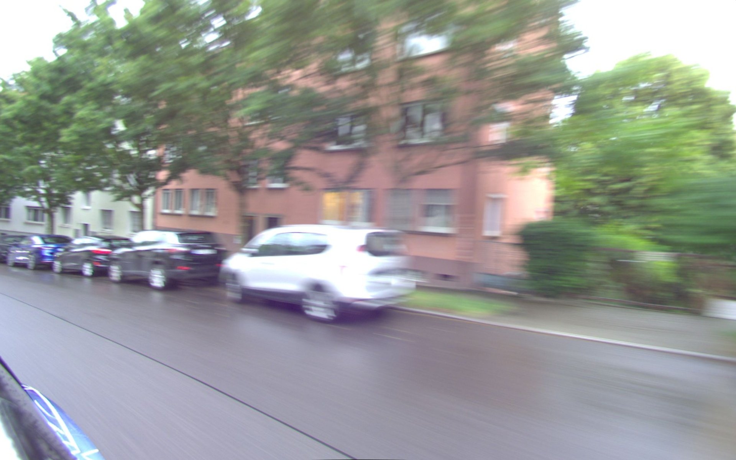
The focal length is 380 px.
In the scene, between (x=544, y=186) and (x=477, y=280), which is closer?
(x=477, y=280)

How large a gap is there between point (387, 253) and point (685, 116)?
8146 mm

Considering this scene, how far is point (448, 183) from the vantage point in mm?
12174

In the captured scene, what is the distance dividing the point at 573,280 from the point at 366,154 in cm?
654

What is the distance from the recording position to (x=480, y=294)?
11.1 meters

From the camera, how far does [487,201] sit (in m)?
11.9

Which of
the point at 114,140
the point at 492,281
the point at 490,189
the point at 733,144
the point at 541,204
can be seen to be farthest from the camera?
the point at 733,144

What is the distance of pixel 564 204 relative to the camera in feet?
78.4

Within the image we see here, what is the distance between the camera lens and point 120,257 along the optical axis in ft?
37.0

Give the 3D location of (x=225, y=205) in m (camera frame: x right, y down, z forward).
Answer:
(-6.85, -1.12, 19.14)

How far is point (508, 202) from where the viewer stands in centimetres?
1386

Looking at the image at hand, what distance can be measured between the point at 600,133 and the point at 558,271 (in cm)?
442

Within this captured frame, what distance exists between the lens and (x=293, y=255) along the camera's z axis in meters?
7.03

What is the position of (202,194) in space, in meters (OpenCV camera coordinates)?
(-8.51, -1.75, 20.33)

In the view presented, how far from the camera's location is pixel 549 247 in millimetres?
10091

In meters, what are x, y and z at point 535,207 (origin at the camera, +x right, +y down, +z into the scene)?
(7.94, -0.94, 17.50)

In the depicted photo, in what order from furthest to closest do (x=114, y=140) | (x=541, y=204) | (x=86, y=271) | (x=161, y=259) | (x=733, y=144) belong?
(x=733, y=144) → (x=541, y=204) → (x=114, y=140) → (x=86, y=271) → (x=161, y=259)

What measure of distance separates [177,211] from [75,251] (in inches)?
338

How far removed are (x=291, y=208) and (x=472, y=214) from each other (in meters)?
7.91

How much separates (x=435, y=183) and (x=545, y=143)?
4.70 meters

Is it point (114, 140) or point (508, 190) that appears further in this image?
point (114, 140)

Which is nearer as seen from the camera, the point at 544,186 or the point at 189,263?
the point at 189,263

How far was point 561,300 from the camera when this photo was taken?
9.98 m
